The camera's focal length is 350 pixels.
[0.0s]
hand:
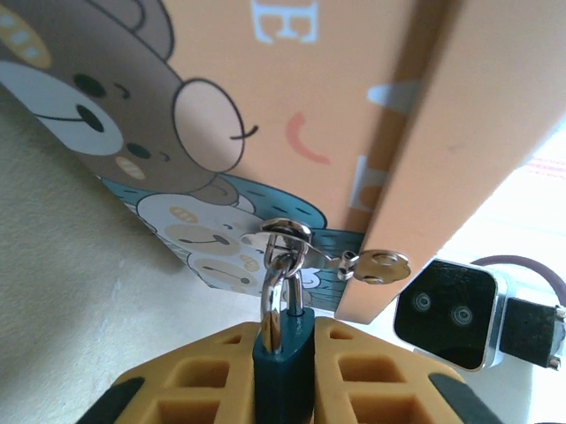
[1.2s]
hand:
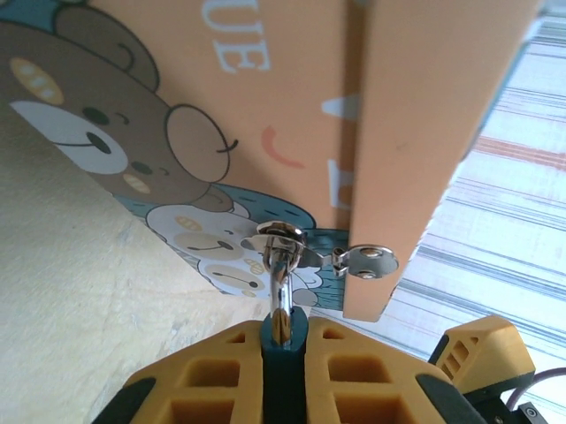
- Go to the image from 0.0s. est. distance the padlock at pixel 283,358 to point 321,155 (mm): 43
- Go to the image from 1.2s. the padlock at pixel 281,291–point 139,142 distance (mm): 45
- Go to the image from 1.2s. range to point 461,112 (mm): 44
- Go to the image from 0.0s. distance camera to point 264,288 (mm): 80
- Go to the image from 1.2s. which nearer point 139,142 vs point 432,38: point 432,38
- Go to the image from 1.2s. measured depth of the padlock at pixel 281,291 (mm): 81
